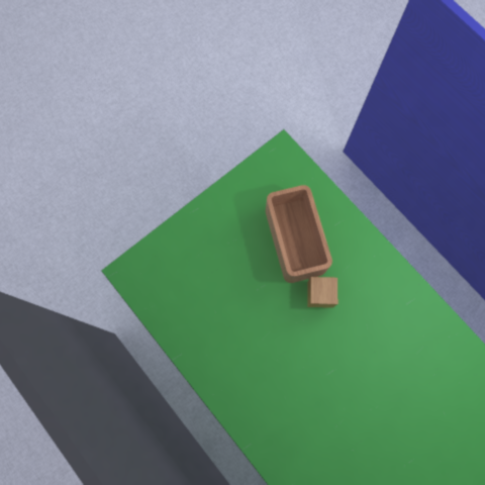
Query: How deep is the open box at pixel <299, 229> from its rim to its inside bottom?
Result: 0.07 m
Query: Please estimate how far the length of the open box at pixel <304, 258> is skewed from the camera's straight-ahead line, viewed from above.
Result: 14°
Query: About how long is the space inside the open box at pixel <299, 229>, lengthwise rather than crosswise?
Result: 0.17 m
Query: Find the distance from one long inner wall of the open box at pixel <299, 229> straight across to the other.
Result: 0.08 m
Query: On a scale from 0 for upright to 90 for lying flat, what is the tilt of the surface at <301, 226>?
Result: 90°
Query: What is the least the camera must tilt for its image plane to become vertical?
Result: 75°
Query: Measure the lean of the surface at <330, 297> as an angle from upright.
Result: 90°
